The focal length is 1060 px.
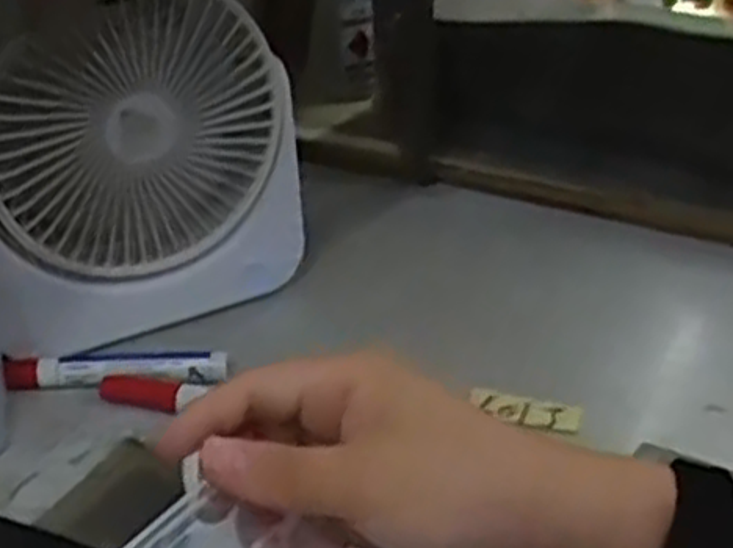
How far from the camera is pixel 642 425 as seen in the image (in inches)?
22.51

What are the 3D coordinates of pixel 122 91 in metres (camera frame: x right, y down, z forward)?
(-0.123, -0.092, 0.536)

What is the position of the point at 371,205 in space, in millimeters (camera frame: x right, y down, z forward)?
(4, -49, 770)

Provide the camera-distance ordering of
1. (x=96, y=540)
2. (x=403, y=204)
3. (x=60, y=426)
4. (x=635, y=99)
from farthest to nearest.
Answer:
(x=635, y=99) → (x=403, y=204) → (x=60, y=426) → (x=96, y=540)

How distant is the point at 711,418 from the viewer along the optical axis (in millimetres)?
568

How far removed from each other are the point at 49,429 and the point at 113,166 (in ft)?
0.454

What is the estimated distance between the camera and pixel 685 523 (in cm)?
35.6

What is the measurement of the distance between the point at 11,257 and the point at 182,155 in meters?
0.103

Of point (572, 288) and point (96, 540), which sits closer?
point (96, 540)

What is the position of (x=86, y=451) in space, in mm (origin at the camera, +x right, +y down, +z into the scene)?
(-137, 87, 522)

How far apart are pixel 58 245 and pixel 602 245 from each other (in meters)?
0.353

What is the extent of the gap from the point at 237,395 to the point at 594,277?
36.8 centimetres

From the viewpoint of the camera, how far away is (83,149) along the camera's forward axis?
1.809 ft

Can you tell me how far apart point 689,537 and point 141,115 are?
13.47 inches

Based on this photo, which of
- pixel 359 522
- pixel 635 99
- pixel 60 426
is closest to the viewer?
pixel 359 522

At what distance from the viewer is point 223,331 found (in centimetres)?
62.2

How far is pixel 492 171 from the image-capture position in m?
0.840

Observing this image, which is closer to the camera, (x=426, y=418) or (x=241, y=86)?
(x=426, y=418)

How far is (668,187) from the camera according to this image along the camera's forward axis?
2.585ft

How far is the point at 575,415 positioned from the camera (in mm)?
542

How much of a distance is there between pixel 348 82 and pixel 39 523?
573mm

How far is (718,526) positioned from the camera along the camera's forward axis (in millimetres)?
352
